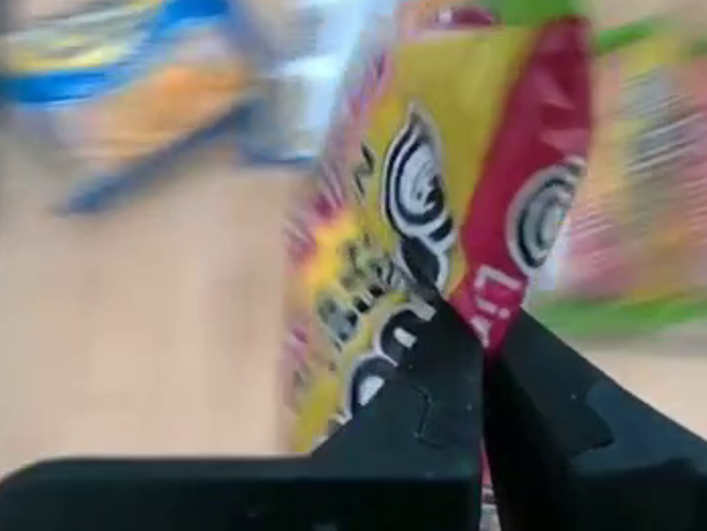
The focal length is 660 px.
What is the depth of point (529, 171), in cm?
8.6
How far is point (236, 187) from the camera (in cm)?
36.9
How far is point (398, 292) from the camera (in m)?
0.109
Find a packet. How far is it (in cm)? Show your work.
Position in the image: (116, 80)
Opposite edges: (24, 130), (250, 20)
Apparent size = √((250 − 24)² + (130 − 20)²) = 251 px
True size ≈ 13.3 cm
Distance = focal length × true size ÷ apparent size = 660 × 13.3 ÷ 251 = 35.0 cm
